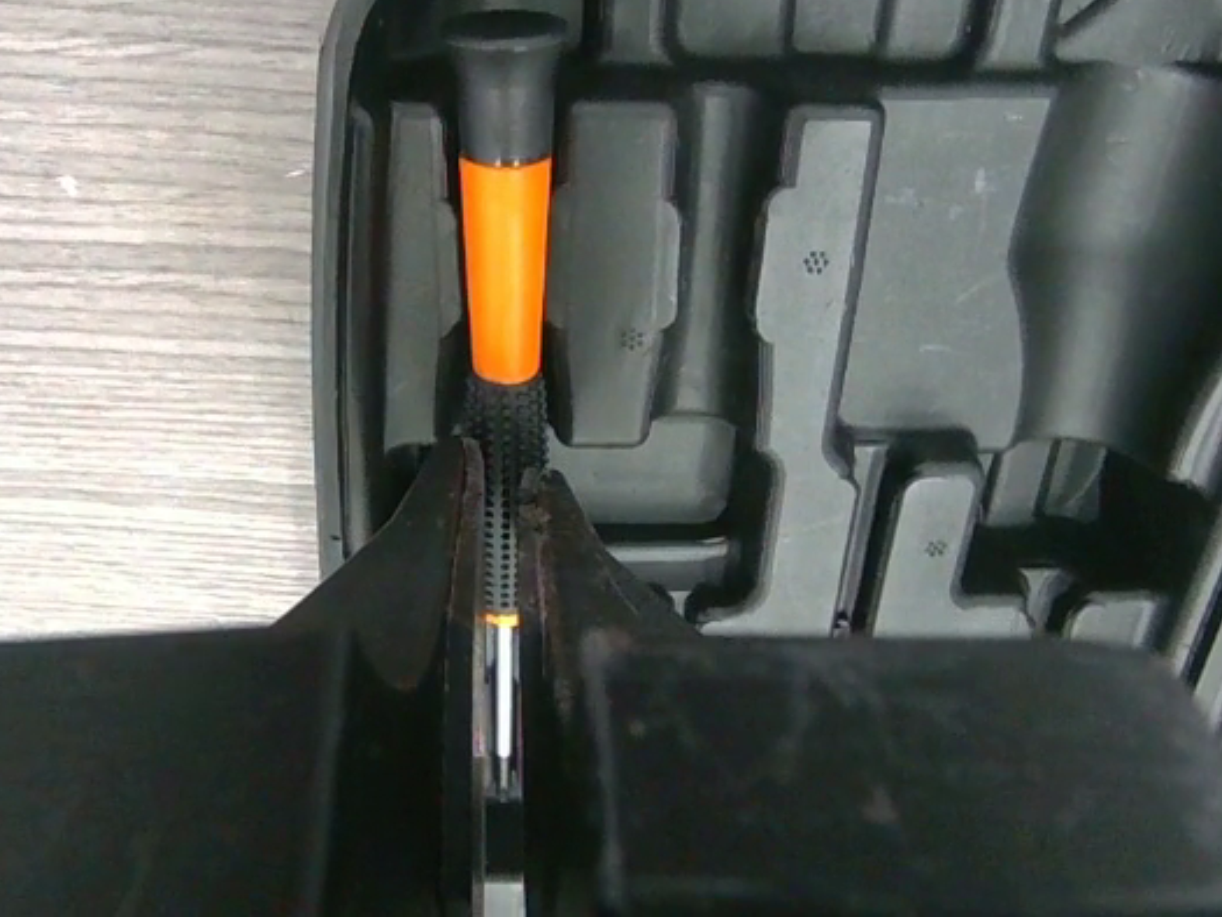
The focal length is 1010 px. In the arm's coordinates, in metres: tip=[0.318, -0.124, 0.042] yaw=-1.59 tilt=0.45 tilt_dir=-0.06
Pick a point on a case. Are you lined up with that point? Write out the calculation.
Case: pixel (1032, 278)
Spot straight below the gripper: (505, 391)
Offset right in the picture ≈ 0.081 m
Offset up in the picture ≈ 0.027 m
Picture right, in the arm's axes = (cos(yaw), sin(yaw)) = (cos(-1.59), sin(-1.59)) = (-0.019, -1.000)
Picture up, in the arm's axes = (-sin(yaw), cos(yaw)) = (1.000, -0.019)
Move = offset right * picture right + offset up * picture up = 0.081 * (-0.019, -1.000) + 0.027 * (1.000, -0.019) = (0.025, -0.082) m
New position = tip + move = (0.318, -0.124) + (0.025, -0.082) = (0.343, -0.206) m
Length of the move = sqrt(0.025^2 + (-0.082)^2) = 0.086 m
Lined up (within 0.02 m)? 0.086 >= 0.02, so no
